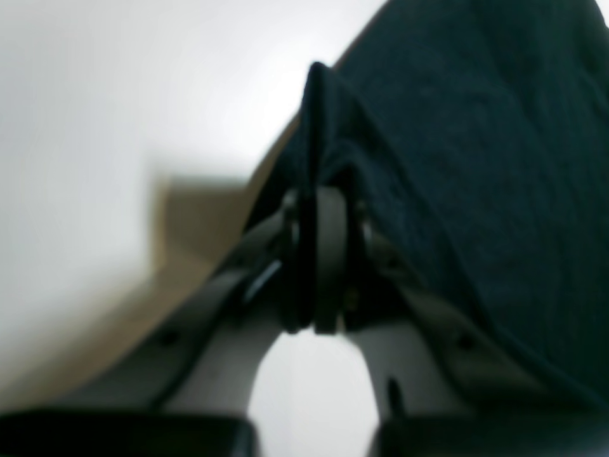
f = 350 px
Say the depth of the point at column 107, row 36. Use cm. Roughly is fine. 12 cm
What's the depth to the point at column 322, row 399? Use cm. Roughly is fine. 15 cm
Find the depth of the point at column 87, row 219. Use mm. 118 mm
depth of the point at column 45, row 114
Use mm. 115 mm
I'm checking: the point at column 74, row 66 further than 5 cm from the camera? Yes
